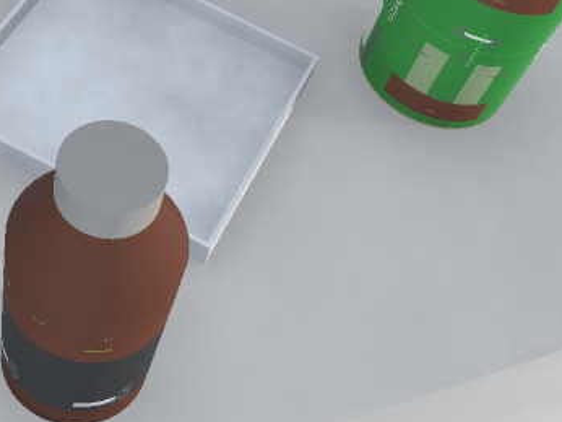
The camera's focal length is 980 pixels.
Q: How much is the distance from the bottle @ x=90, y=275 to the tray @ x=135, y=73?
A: 19 centimeters
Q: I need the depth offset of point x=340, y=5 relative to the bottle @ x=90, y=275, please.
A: 23 centimeters
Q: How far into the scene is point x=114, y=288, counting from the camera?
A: 27 centimeters
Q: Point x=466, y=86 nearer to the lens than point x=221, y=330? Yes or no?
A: no
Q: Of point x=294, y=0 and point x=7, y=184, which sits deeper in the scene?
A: point x=294, y=0
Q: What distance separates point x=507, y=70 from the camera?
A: 43 centimeters
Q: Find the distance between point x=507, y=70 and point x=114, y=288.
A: 23 centimeters
